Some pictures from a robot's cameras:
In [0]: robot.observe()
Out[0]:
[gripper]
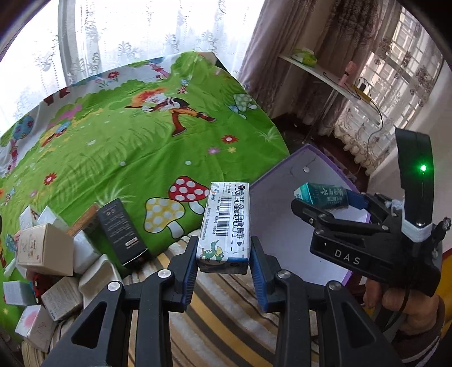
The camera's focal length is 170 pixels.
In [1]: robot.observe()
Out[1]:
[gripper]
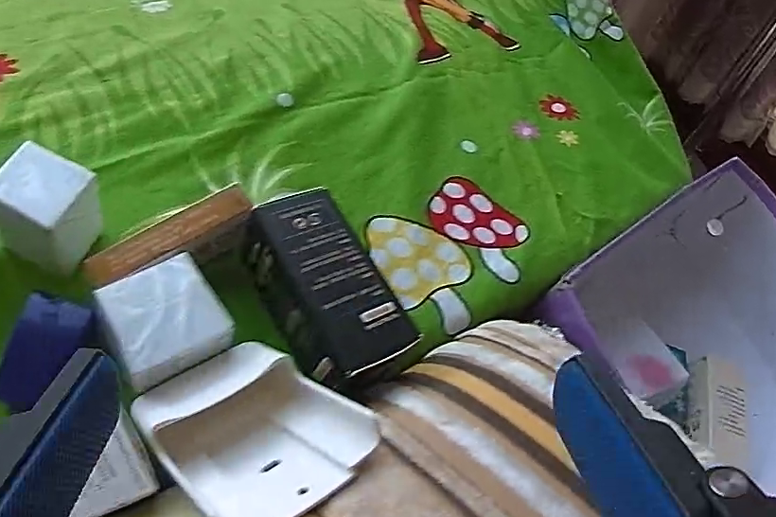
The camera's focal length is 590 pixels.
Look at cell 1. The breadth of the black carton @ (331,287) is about 5.0 cm.
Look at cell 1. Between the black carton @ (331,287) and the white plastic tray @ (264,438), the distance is 6.7 cm.
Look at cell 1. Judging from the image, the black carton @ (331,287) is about 8.7 cm long.
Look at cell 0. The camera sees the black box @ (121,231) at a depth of 18.0 cm.
